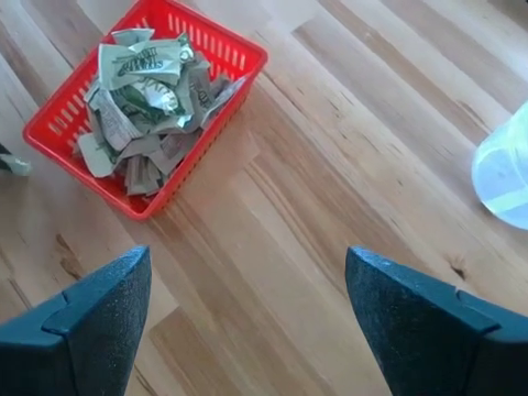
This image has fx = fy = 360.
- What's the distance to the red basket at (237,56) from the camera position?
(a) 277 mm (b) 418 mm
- (a) 277 mm
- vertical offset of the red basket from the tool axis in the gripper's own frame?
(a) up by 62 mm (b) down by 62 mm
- (a) up by 62 mm
